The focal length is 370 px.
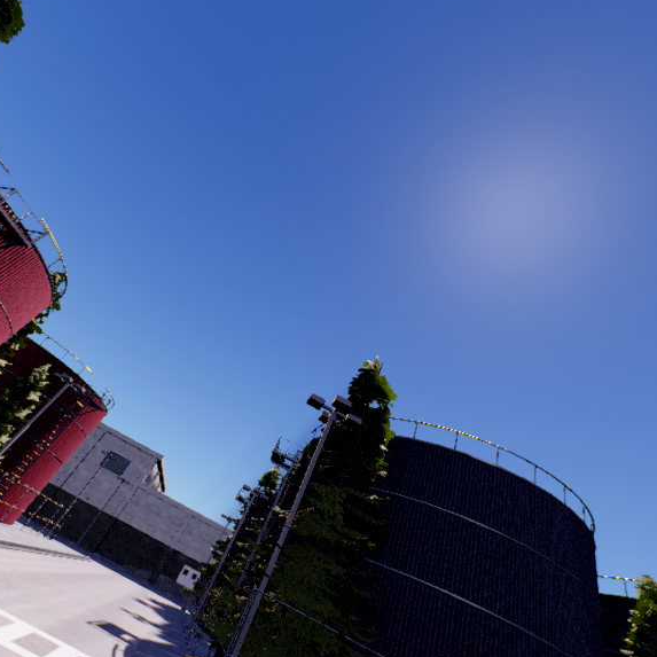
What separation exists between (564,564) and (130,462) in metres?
62.9

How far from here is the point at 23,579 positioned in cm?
1521

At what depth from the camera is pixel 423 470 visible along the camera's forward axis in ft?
60.3

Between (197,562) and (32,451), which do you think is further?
(197,562)

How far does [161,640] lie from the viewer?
57.7ft

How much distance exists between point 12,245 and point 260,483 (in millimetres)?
41469

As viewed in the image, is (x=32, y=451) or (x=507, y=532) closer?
(x=507, y=532)

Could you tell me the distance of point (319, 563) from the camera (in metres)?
12.7

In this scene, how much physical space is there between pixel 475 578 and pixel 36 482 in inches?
1462

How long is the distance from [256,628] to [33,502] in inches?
2409

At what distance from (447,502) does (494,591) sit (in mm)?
3552

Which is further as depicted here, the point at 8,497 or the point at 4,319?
the point at 8,497

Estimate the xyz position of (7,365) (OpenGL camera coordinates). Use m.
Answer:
(-27.04, -3.14, -29.81)

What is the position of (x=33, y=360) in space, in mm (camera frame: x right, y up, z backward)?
(-25828, -2869, -31113)

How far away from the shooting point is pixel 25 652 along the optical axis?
8278 millimetres

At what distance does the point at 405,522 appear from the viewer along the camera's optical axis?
16.9 m

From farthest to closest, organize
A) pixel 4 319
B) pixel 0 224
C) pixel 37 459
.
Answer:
pixel 37 459
pixel 4 319
pixel 0 224

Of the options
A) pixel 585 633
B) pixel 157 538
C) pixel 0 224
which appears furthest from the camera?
pixel 157 538

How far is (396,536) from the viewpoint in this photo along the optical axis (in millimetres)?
16517

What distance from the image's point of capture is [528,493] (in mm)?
18124

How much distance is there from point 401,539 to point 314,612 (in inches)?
227

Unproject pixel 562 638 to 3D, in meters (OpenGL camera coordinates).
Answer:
(9.47, -12.62, -15.21)

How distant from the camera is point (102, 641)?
40.9ft
